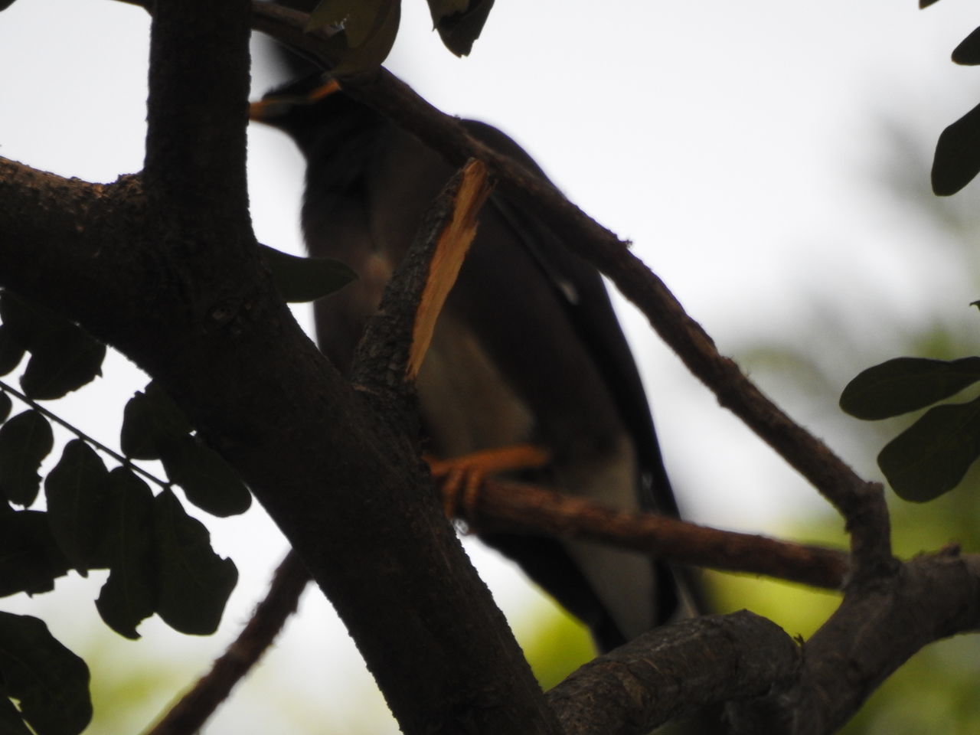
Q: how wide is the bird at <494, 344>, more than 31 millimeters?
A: Yep
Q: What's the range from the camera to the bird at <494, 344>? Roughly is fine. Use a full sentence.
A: Looking through the camera, the bird at <494, 344> is about 54 centimeters away.
